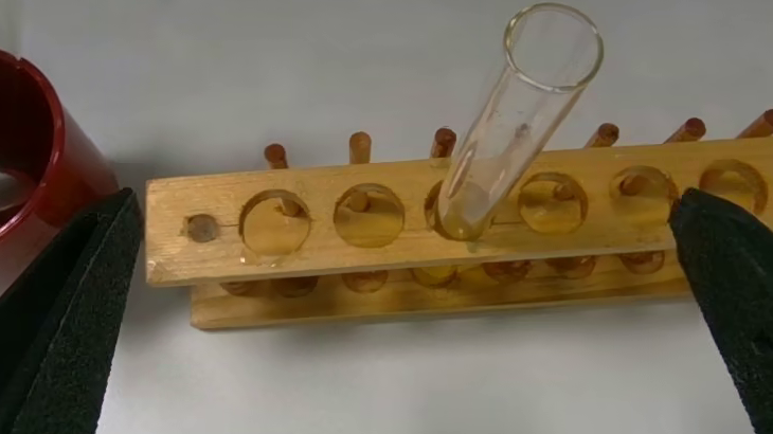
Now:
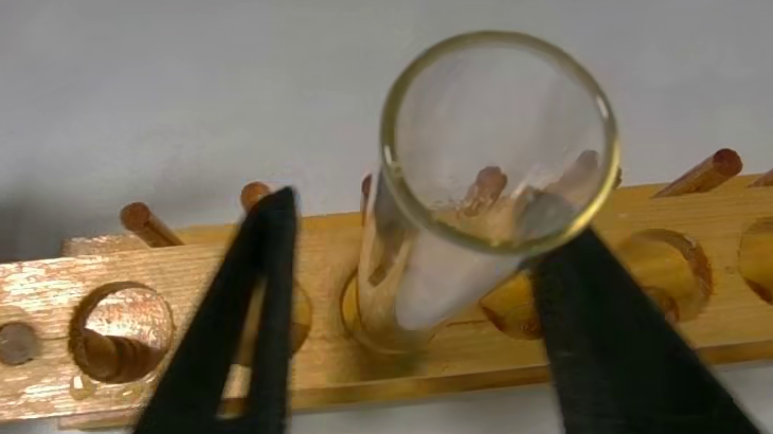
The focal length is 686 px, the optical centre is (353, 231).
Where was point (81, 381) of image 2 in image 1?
[247, 254]
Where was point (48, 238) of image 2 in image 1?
hidden
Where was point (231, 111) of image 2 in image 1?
[317, 95]
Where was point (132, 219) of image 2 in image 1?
[272, 155]
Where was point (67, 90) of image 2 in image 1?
[188, 75]
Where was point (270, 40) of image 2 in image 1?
[347, 41]
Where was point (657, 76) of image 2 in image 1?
[652, 76]
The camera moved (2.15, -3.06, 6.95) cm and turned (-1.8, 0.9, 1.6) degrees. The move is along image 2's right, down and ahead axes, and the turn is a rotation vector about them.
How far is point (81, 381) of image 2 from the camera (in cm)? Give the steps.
Same point in image 1: (247, 254)
Lens distortion: small
Corrected for the turn = (247, 254) rotated by (1.8, -0.9, -1.6) degrees = (236, 236)
Parallax in x = 236 - 81 = 155 px
Pixels from centre = 236 - 353 = -117 px
Depth = (focal length · move right - pixels from centre · move ahead) / parallax = (686 · 2.15 - (-117) · 6.95) / 155 = (1474.9 - (-813.15)) / 155 = 2288.05 / 155 = 14.8 cm
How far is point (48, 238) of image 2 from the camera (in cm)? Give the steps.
Same point in image 1: hidden, so can't triangulate
Depth ≈ 24.5 cm
